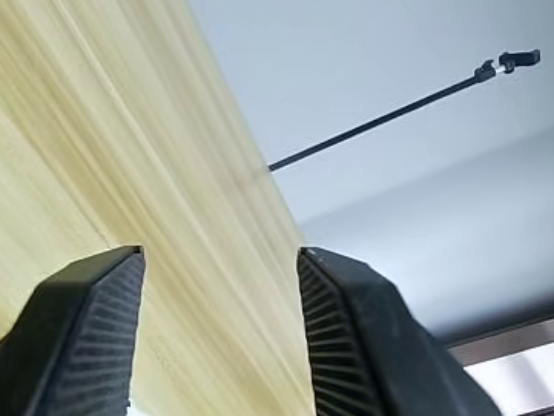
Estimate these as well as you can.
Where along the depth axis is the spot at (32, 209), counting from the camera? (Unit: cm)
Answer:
21 cm.
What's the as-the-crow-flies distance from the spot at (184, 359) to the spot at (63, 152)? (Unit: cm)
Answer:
15 cm.
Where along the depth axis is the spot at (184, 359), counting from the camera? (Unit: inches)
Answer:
12 in.
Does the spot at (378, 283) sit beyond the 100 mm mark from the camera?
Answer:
No.
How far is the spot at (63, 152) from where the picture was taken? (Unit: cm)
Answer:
25 cm.
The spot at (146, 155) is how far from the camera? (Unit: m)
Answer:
0.37 m.
